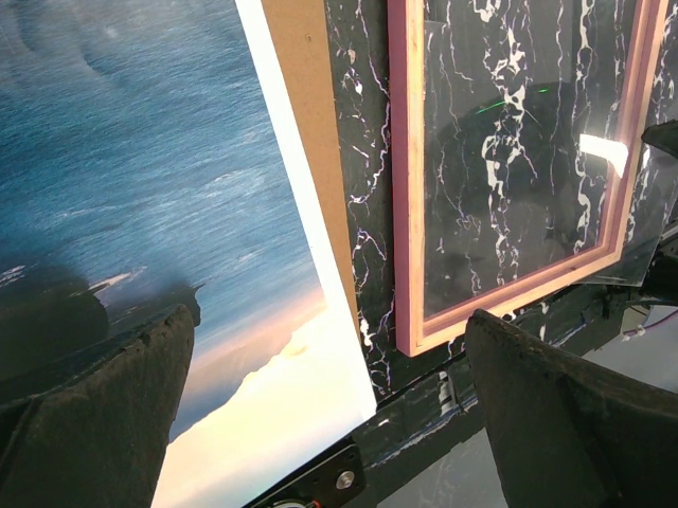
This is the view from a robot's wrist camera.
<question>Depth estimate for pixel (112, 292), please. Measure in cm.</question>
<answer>Approximately 27.3 centimetres.</answer>
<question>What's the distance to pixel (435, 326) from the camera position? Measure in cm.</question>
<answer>About 43.3 centimetres.</answer>
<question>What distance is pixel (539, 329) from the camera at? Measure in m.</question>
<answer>Close to 0.556 metres.</answer>
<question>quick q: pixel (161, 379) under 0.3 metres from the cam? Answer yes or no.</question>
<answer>yes</answer>
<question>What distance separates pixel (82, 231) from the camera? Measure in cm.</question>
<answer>Roughly 25.4 centimetres.</answer>
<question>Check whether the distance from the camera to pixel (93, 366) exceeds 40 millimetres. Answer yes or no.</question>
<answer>yes</answer>
